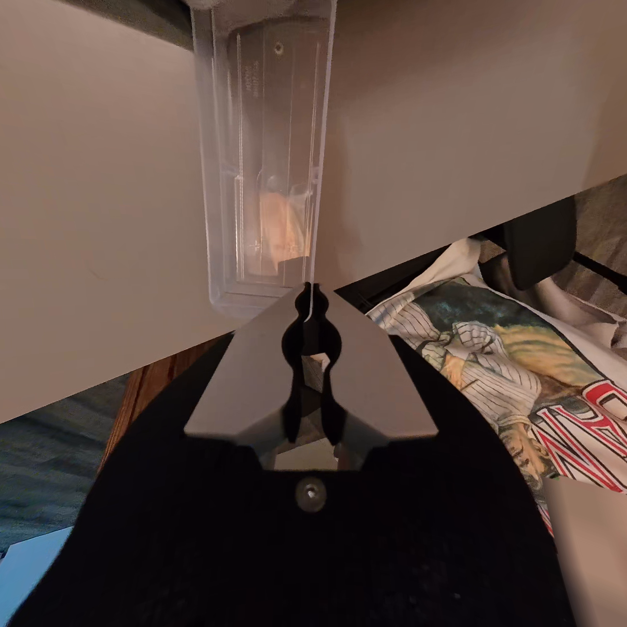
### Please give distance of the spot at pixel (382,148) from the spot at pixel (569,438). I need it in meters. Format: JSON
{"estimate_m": 0.363}

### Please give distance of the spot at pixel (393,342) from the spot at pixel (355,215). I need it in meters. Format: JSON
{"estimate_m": 0.218}

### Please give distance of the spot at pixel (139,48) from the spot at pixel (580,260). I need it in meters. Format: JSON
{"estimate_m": 1.292}

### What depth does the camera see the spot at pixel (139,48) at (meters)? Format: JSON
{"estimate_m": 0.171}

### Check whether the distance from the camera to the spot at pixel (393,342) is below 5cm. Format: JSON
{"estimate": false}

